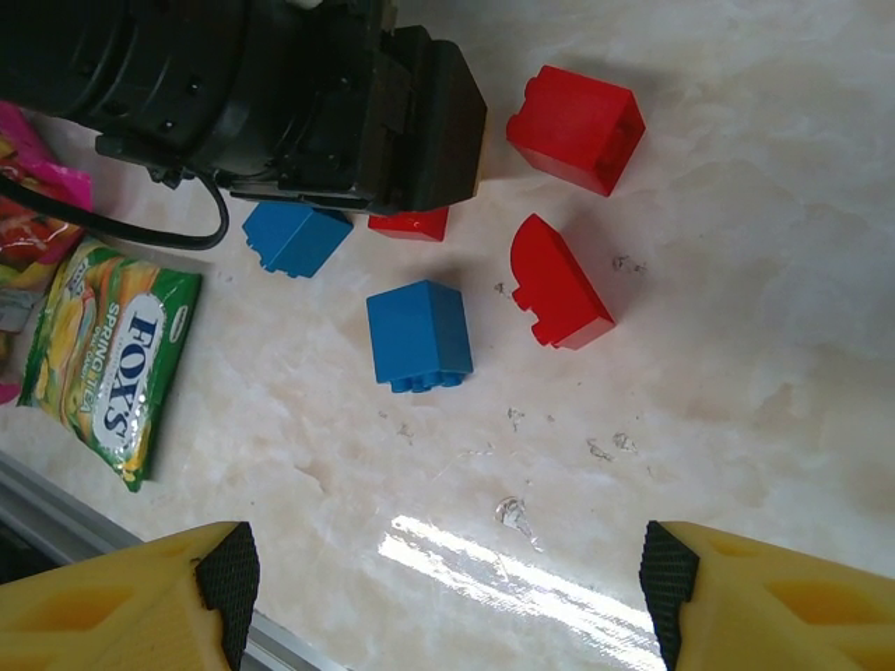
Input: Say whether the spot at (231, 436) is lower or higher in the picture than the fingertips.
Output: Higher.
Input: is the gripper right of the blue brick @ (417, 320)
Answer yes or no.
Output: Yes.
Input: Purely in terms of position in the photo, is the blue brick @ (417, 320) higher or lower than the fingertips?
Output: Higher.
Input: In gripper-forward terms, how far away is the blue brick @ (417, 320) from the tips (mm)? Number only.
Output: 141
